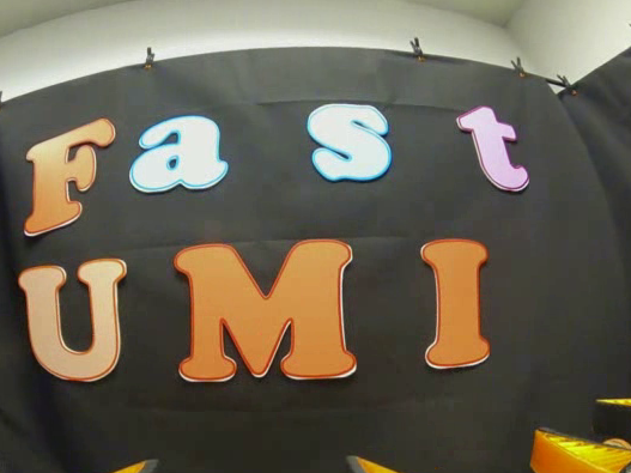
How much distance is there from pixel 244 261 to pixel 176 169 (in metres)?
0.317

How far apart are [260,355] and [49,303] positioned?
21.91 inches

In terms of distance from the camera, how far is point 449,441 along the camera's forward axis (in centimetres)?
68.0

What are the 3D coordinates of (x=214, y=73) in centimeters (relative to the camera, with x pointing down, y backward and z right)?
(-52.4, -95.0, -24.7)

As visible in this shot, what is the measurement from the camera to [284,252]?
79.0 centimetres

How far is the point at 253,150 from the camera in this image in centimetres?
87.7

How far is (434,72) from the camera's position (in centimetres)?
97.0

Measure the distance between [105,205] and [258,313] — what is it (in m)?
0.491

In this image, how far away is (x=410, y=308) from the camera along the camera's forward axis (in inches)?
29.82

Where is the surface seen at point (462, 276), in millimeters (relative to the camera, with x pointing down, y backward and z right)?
(83, -782, 320)

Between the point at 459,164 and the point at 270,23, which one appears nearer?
the point at 459,164

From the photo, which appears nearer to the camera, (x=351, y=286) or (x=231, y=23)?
(x=351, y=286)

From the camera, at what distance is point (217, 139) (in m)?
0.890

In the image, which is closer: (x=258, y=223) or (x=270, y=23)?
(x=258, y=223)

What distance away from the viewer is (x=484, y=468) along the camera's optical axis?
2.189ft

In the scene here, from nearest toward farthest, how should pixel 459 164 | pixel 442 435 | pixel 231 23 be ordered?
pixel 442 435 < pixel 459 164 < pixel 231 23

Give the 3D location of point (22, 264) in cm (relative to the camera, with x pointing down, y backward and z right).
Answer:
(4.6, -79.8, -77.0)

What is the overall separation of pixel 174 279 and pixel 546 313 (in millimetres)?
867

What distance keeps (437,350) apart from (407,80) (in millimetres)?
779

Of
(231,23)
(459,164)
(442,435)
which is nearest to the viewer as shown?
(442,435)

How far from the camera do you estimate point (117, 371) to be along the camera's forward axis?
2.367 ft

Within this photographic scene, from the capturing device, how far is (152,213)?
830 mm

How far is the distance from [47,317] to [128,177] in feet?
1.484
